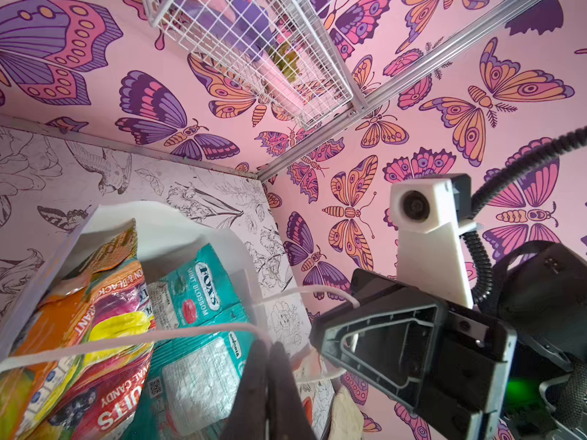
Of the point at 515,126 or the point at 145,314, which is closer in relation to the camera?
the point at 145,314

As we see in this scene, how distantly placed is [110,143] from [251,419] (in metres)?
0.566

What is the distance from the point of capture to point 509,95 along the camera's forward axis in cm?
64.4

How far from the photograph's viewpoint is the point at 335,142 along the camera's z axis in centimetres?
83.1

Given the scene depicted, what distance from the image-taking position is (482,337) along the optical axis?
16.2 centimetres

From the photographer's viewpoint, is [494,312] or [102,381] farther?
[494,312]

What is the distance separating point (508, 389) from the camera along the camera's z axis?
23.0cm

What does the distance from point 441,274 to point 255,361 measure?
159mm

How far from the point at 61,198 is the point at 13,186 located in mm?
54

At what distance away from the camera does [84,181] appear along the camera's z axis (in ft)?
1.243

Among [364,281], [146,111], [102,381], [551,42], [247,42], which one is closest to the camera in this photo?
[102,381]

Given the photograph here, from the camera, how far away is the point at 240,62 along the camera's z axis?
25.2 cm

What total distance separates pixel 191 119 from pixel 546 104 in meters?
0.798

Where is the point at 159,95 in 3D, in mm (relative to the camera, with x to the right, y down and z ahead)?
(-252, -218, 433)

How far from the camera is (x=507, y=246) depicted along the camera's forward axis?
655 mm

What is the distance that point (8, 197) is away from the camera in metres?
0.289

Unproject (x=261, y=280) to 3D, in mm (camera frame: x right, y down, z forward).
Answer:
(-93, 155, 677)
